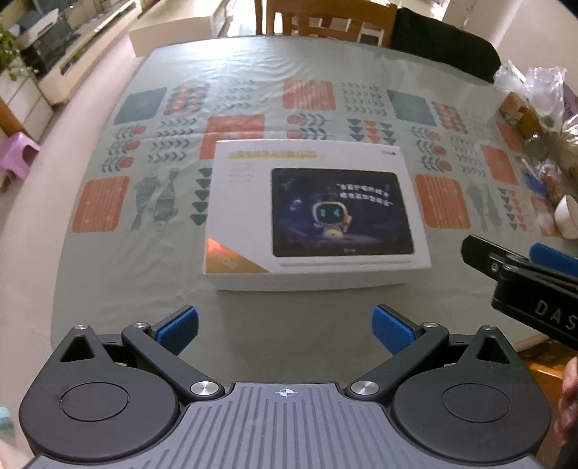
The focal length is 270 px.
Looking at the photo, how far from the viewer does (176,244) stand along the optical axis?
35.0 centimetres

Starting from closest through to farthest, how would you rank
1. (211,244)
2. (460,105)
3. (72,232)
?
(211,244) < (72,232) < (460,105)

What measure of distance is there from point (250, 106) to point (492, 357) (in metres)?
0.502

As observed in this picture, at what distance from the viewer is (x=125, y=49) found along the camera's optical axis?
1.820 metres

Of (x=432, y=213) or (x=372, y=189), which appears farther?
(x=432, y=213)

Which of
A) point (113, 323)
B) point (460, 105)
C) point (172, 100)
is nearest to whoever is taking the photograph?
point (113, 323)

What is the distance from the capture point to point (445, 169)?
42.7 centimetres

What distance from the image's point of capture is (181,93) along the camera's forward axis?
0.462 metres

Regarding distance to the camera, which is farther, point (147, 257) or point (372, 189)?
point (147, 257)

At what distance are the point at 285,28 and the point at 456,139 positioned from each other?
32.01 inches

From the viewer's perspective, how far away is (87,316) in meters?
0.303

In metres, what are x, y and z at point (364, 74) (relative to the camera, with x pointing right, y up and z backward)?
(0.180, 0.398, -0.514)

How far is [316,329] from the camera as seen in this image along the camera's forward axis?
12.66 inches

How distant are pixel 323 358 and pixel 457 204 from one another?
0.343 metres

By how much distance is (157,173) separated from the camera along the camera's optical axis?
38.9 centimetres

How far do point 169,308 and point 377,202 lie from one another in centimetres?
29.0

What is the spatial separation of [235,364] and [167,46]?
2.605 ft

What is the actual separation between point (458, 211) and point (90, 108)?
2368 millimetres

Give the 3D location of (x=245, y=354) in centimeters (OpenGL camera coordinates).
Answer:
(-4.9, -13.1, -30.6)

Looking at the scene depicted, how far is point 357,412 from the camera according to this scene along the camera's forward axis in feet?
0.170

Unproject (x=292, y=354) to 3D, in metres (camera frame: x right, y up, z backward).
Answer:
(0.008, -0.130, -0.310)

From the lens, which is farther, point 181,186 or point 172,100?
point 172,100

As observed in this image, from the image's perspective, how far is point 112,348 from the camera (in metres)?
0.080
